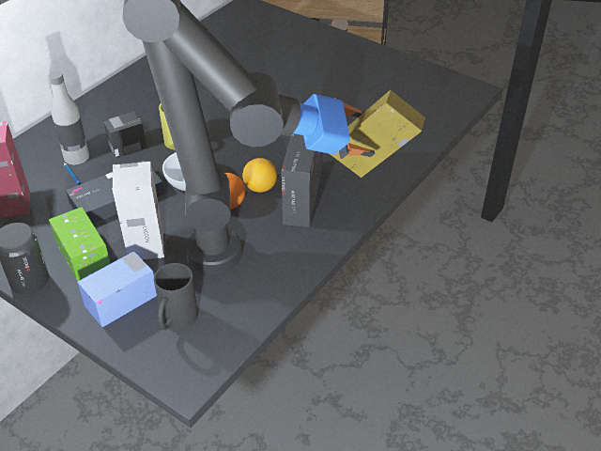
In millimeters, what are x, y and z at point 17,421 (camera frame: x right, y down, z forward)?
(-858, 593, 2410)

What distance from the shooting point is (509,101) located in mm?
2650

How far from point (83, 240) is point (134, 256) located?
12.2cm

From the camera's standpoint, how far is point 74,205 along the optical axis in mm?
1736

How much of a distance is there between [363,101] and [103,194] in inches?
28.32

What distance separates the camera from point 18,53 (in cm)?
189.7

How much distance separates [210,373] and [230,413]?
1.02 meters

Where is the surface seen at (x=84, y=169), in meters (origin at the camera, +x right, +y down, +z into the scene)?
(-0.509, -0.131, 1.869)

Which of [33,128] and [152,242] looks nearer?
[152,242]

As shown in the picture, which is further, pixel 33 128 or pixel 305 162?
pixel 33 128

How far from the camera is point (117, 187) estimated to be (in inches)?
59.85

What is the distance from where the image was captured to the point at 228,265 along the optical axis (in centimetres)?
162.2

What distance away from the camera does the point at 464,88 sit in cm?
209.8

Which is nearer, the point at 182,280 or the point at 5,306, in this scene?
the point at 182,280

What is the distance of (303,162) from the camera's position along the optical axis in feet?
5.39

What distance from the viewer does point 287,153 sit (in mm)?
1663

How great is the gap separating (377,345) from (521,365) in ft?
1.52
